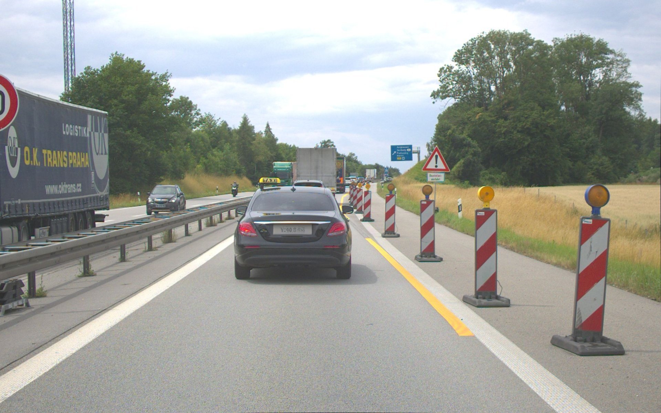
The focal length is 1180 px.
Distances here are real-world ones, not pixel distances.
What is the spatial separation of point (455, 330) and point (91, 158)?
80.5 feet

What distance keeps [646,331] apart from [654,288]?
464 cm

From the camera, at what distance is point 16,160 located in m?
26.8

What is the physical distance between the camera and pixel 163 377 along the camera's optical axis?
9.12 metres

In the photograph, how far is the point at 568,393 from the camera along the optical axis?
858 centimetres

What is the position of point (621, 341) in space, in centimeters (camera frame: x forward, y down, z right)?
(1124, 132, 279)

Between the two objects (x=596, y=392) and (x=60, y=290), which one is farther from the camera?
(x=60, y=290)

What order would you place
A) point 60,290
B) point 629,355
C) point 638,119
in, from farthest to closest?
1. point 60,290
2. point 638,119
3. point 629,355

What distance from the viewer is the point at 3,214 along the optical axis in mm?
25735

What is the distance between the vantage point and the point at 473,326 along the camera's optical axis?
1255 cm

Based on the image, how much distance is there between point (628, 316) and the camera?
535 inches

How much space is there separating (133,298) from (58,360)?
5.49 m

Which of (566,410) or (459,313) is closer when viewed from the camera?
(566,410)

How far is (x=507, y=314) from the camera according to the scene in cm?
1384

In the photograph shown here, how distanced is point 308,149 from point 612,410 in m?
67.2

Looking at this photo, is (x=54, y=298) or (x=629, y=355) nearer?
(x=629, y=355)

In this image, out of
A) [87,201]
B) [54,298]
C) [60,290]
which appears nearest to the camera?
[54,298]

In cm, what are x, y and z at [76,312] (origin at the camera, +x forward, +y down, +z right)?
(1427, 133, -305)

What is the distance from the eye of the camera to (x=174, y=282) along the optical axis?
1811 centimetres

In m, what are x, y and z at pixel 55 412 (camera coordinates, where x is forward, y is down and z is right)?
(7.73, 1.37, -1.79)

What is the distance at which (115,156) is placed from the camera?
3902 cm

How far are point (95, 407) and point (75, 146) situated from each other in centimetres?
2586

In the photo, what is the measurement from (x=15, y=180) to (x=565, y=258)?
12.4m
